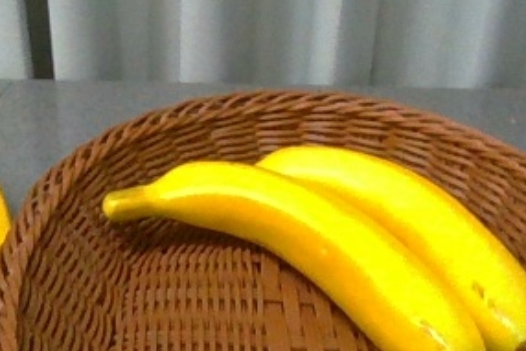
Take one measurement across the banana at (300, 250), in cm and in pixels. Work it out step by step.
Physical size: about 16.9 cm
Opposite edges: (161, 177), (483, 346)
Apparent size = sqrt((483 - 161)^2 + (346 - 177)^2) = 364 px
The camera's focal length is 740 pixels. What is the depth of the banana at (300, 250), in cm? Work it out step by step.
Depth = focal length * physical size / apparent size = 740 * 16.9 / 364 = 34.4 cm
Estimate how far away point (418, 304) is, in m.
0.30
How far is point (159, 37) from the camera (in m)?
0.67
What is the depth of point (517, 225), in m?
0.35
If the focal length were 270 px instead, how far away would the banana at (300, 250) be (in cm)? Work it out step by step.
Depth = focal length * physical size / apparent size = 270 * 16.9 / 364 = 12.5 cm
